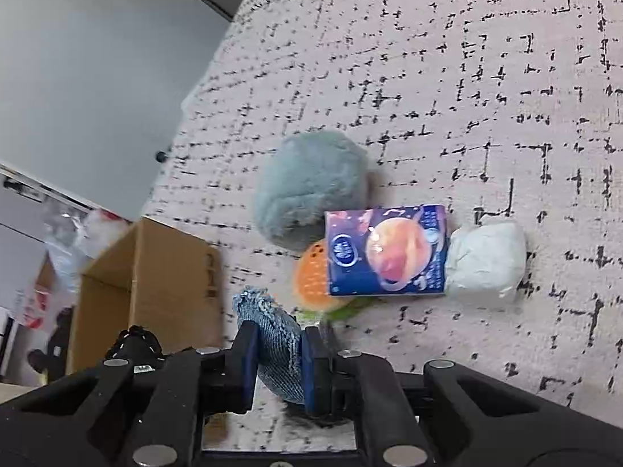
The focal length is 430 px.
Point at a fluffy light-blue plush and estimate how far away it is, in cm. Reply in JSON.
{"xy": [312, 189], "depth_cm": 26.7}
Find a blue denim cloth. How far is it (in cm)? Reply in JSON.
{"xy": [278, 346], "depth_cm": 12.8}
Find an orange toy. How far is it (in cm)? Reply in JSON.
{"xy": [315, 280], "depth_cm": 27.0}
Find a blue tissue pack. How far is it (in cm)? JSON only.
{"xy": [386, 249], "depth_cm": 23.3}
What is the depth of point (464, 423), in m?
0.063
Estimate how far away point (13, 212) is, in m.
2.163
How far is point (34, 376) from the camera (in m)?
2.100
